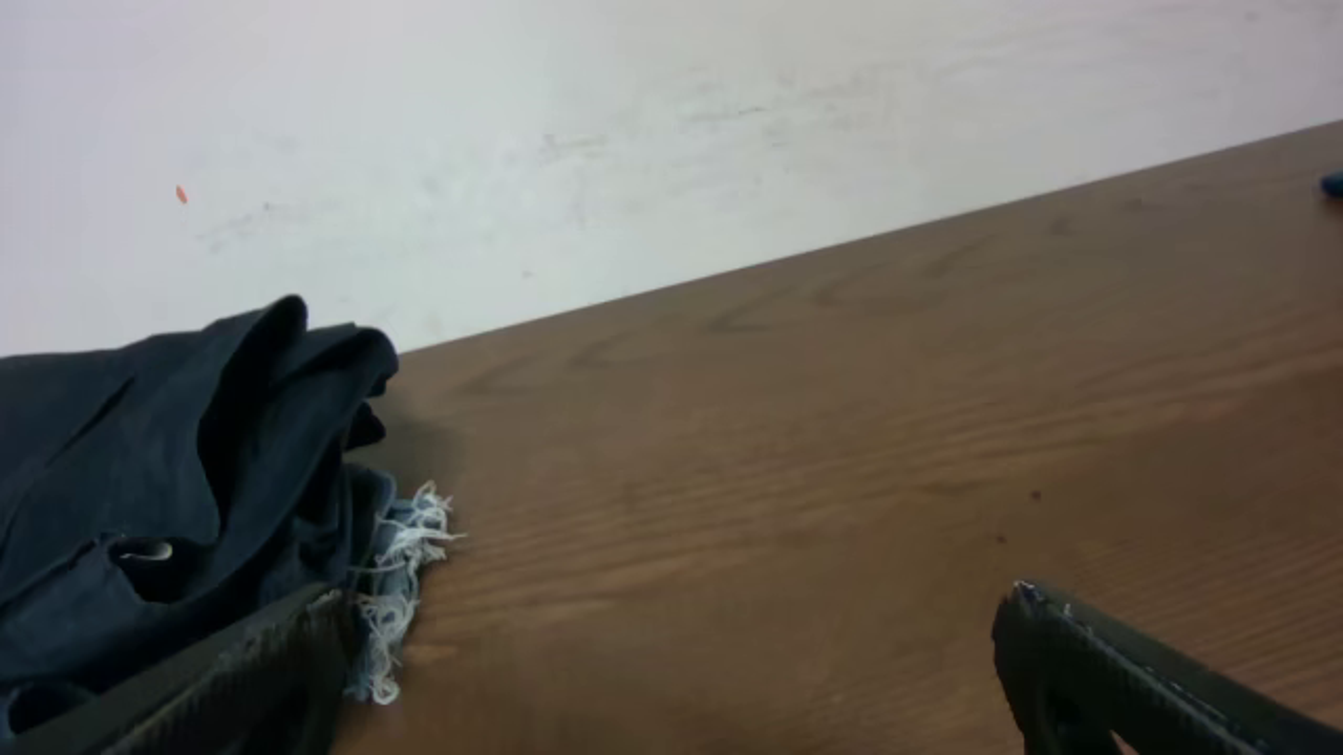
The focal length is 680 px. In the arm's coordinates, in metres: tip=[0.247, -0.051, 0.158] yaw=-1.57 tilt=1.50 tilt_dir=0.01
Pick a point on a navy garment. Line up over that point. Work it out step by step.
Navy garment: at (183, 506)
Spot straight below the gripper: below the image
Offset right in the image ≈ -0.187 m
Offset up in the image ≈ 0.121 m
Image right, in the arm's axes = (cos(yaw), sin(yaw)) = (cos(-1.57), sin(-1.57)) = (0.001, -1.000)
Image up, in the arm's axes = (-sin(yaw), cos(yaw)) = (1.000, 0.001)
Move = offset right * image right + offset up * image up = -0.187 * (0.001, -1.000) + 0.121 * (1.000, 0.001) = (0.121, 0.187) m
Target = tip + move = (0.247, -0.051) + (0.121, 0.187) = (0.368, 0.136) m
Length of the move = sqrt(0.121^2 + 0.187^2) = 0.223 m
Lined up before the move (within 0.02 m)? 0.223 >= 0.02, so no
